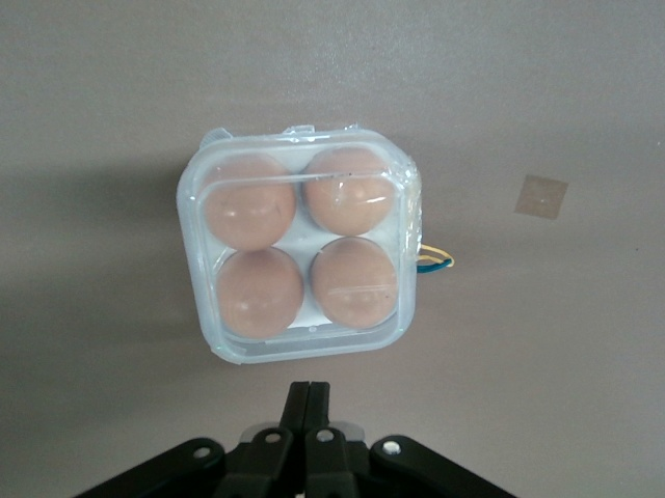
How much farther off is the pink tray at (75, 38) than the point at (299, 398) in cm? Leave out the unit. no pink tray visible
Say how far the white tray at (303, 346) is from the point at (147, 303). (in cm) Leave out the unit. 9.8
What is the distance between the point at (86, 47) and the point at (439, 258), measured point to point in cm? Leave out the unit. 21.6
